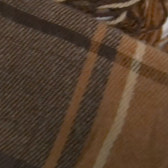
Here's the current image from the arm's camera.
I'd like the distance from the camera to the spot at pixel (118, 138). Answer: About 14.5 cm from the camera.
How far off is the spot at pixel (62, 2) from whoever took this picture? Answer: It's 15.7 cm away.
Compute the depth of the spot at pixel (87, 157) in camera coordinates. Answer: The spot at pixel (87, 157) sits about 13.8 cm away.
From the camera, how far is the spot at pixel (137, 62)? Answer: 15.0 cm, roughly.
For this image, determine the depth of the spot at pixel (91, 159). Answer: Roughly 13.9 cm from the viewpoint.
Distance of the spot at pixel (62, 2) relative to the spot at pixel (137, 62)? Answer: approx 7.3 cm
From the spot at pixel (147, 141), how far is the spot at pixel (143, 88)? Answer: Around 3.6 cm.
Please report the distance between the lens and the spot at pixel (143, 88). Answer: 15.2 cm.
